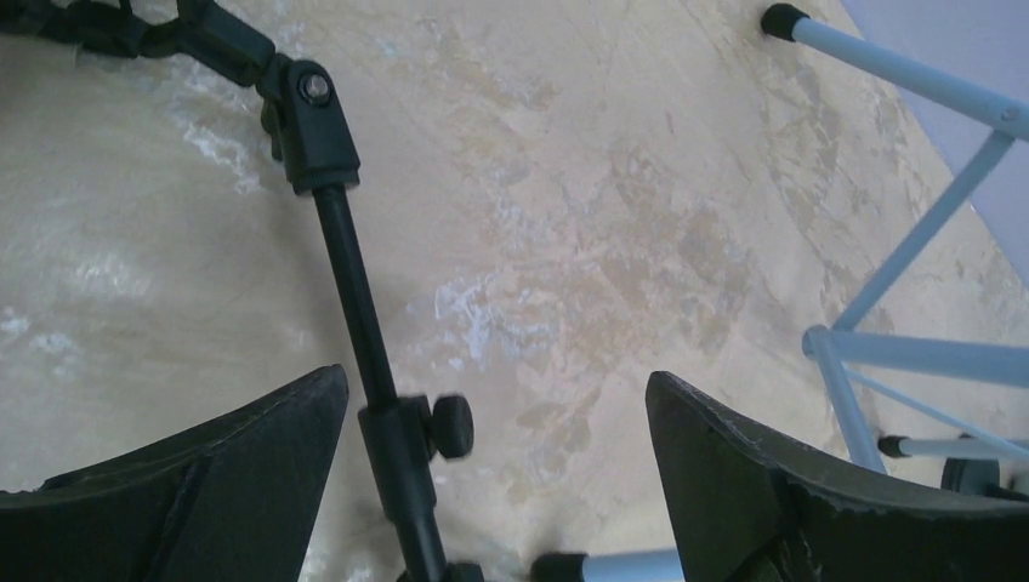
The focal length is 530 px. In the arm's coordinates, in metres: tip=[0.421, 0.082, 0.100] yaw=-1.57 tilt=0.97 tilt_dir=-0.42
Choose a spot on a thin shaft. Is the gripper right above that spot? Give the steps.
Thin shaft: at (330, 197)
Spot straight below the gripper: (396, 351)
Gap right in the picture ≈ -0.037 m
Gap up in the picture ≈ 0.055 m
Picture right, in the arm's axes = (cos(yaw), sin(yaw)) = (cos(-1.57), sin(-1.57)) = (0.001, -1.000)
Picture up, in the arm's axes = (-sin(yaw), cos(yaw)) = (1.000, 0.001)
Move = gap right · picture right + gap up · picture up = -0.037 · (0.001, -1.000) + 0.055 · (1.000, 0.001) = (0.055, 0.037) m
Target = tip + move = (0.421, 0.082) + (0.055, 0.037) = (0.476, 0.119) m
Distance to move = √(0.055² + 0.037²) = 0.066 m
Lined up (within 0.02 m)? 0.066 ≥ 0.02, so no
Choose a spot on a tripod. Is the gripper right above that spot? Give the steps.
Tripod: at (413, 429)
Spot straight below the gripper: (396, 351)
Gap right in the picture ≈ -0.012 m (as if seen from straight overhead; perspective puts the point's pixel right of the landing spot)
Gap up in the picture ≈ -0.020 m
Picture right, in the arm's axes = (cos(yaw), sin(yaw)) = (cos(-1.57), sin(-1.57)) = (0.001, -1.000)
Picture up, in the arm's axes = (-sin(yaw), cos(yaw)) = (1.000, 0.001)
Move = gap right · picture right + gap up · picture up = -0.012 · (0.001, -1.000) + (-0.020) · (1.000, 0.001) = (-0.020, 0.012) m
Target = tip + move = (0.421, 0.082) + (-0.020, 0.012) = (0.401, 0.094) m
Distance to move = √((-0.020)² + 0.012²) = 0.023 m
Lined up (within 0.02 m)? 0.023 ≥ 0.02, so no
